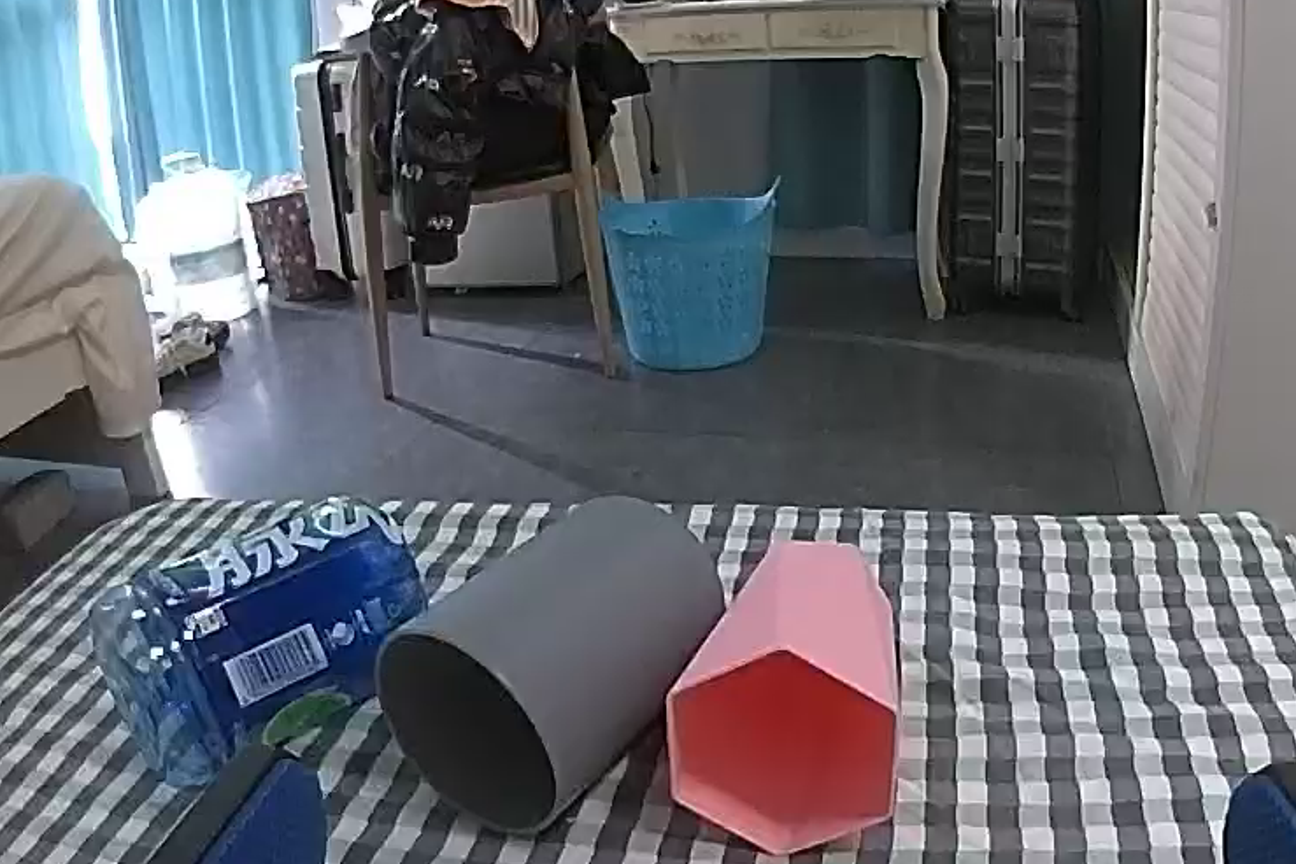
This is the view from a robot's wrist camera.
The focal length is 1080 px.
With pixel x growing to the right, is the x of the pink hexagonal cup at (784,707) minus the x of the grey round cup at (532,675) positive or negative?
Options: positive | negative
positive
If you number the objects in this photo along a horizontal line so that the grey round cup at (532,675) gets a larger number than the pink hexagonal cup at (784,707), do you start counting from the left or right?
Options: left | right
right
